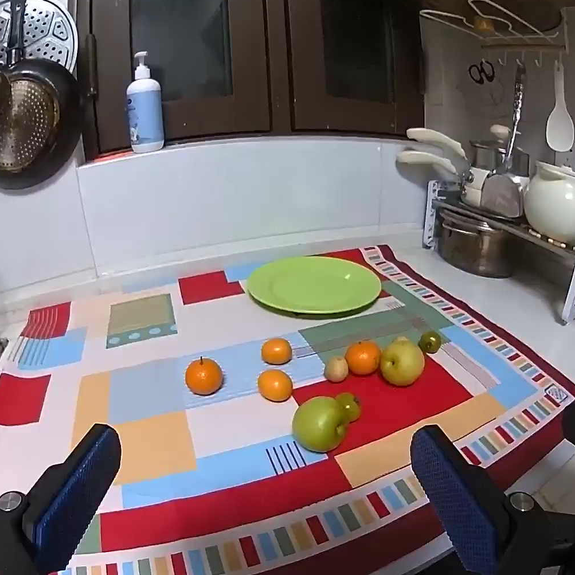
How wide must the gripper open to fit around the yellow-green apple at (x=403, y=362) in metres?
0.053
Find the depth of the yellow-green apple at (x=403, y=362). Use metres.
0.350
